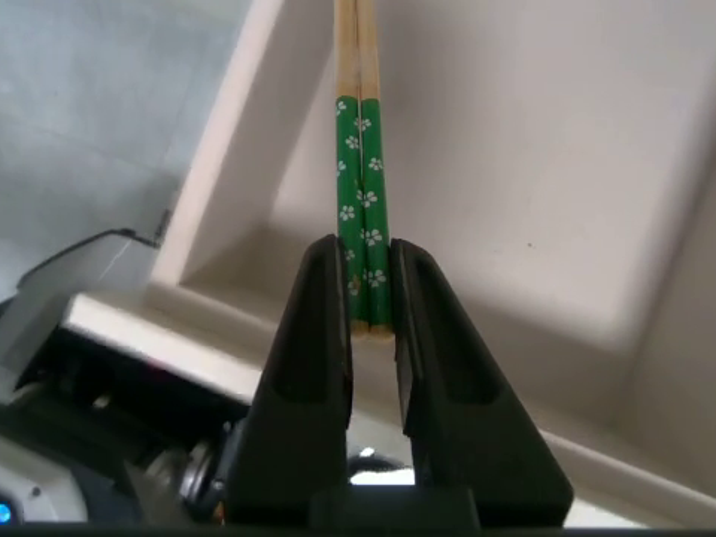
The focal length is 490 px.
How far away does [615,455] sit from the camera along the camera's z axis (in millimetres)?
282

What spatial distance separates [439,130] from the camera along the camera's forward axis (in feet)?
1.361

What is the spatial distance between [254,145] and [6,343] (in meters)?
0.475

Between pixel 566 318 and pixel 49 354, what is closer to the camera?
pixel 566 318

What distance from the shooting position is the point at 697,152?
0.389 metres

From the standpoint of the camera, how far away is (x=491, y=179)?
0.412 meters

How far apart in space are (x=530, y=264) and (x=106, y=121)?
0.757m

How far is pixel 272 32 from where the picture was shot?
298mm

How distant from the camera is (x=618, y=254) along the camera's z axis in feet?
1.330

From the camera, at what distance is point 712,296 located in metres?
0.327

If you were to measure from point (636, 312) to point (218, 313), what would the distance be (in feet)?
1.071

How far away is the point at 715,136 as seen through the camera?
14.91 inches

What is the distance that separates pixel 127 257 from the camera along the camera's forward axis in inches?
22.65

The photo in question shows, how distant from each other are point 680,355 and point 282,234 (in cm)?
30.8

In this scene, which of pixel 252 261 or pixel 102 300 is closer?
pixel 102 300

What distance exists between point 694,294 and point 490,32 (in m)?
0.254

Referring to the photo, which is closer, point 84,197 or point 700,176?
point 700,176

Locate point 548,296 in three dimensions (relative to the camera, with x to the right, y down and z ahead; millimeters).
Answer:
(157, 23, 410)

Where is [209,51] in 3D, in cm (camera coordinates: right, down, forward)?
(-25.1, -36.8, 80.6)

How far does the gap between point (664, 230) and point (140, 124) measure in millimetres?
780

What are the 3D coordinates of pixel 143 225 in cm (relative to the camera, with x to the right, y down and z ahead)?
(-36.9, -7.3, 81.8)

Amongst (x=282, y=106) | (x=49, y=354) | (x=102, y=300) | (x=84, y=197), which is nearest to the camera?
(x=102, y=300)

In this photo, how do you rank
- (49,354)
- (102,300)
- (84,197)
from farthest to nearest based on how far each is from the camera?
(84,197) → (49,354) → (102,300)
